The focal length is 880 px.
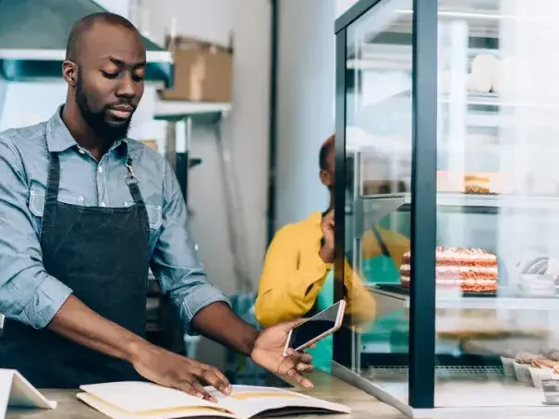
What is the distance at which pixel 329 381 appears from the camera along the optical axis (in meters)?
2.24

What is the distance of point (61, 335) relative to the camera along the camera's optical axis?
6.38 feet

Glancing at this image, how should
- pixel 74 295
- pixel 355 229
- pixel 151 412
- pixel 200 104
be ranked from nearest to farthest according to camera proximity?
pixel 151 412 < pixel 74 295 < pixel 355 229 < pixel 200 104

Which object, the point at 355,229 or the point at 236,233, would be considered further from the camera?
the point at 236,233

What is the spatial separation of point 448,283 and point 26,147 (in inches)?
41.5

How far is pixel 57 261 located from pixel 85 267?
7 centimetres

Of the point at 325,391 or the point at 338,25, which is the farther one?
the point at 338,25

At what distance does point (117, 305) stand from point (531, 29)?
1.28 meters

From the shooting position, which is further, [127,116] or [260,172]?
[260,172]

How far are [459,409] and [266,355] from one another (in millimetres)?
456

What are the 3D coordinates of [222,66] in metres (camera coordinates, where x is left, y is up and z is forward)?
(0.36, 0.89, 5.44)

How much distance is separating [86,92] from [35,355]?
0.67 m

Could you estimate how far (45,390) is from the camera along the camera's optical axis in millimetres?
1919

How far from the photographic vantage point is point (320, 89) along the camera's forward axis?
471 cm

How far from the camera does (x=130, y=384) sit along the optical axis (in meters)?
1.88

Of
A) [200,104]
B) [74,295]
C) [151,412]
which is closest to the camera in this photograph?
[151,412]

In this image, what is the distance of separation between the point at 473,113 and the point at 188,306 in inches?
34.1

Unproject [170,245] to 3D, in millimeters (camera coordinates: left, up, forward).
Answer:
(288, -94, 2303)

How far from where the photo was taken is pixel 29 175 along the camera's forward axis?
2.08 m

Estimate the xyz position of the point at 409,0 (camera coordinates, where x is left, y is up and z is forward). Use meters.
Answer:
(-0.29, 0.46, 1.93)

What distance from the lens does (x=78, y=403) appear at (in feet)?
5.84

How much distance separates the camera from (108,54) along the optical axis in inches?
81.6

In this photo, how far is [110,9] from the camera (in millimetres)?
4512
